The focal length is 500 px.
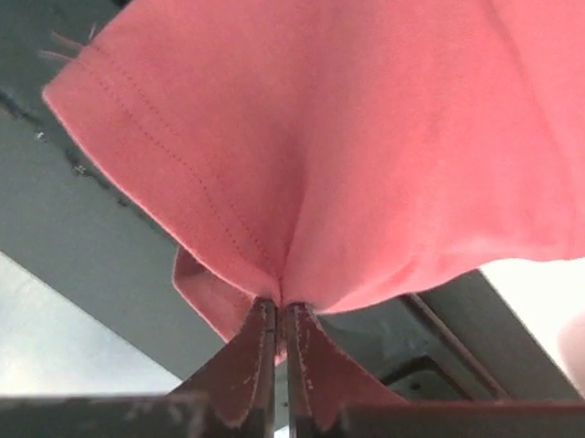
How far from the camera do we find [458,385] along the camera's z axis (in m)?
0.28

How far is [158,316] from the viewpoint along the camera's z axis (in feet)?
0.81

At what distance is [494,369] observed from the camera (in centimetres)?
27.2

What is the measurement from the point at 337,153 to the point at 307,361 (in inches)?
3.72

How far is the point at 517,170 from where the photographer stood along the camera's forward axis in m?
0.20

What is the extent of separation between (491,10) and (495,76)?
0.02 m

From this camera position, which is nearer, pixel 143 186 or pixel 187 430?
pixel 187 430

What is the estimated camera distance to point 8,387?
283 millimetres

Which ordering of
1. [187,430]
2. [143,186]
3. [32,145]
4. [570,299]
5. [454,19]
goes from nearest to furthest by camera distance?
[187,430]
[143,186]
[454,19]
[32,145]
[570,299]

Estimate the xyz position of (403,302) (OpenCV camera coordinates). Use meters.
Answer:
(0.054, 0.041, 0.244)

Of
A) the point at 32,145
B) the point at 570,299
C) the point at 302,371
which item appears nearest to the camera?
the point at 302,371

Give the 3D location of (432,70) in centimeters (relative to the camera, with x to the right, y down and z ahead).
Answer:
(4.8, -5.1, 17.4)

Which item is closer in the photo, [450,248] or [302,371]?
[302,371]

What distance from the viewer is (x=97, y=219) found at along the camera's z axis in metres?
0.22

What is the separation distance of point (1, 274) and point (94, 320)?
49mm

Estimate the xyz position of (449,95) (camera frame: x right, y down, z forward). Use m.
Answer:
(0.055, -0.043, 0.179)

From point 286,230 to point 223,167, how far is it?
28 mm

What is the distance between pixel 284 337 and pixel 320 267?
0.05 m

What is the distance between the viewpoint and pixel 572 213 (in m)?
0.21

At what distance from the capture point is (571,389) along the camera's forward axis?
277 millimetres

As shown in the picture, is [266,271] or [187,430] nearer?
[187,430]

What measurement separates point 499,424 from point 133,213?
0.20 meters

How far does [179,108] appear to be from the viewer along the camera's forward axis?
153 millimetres
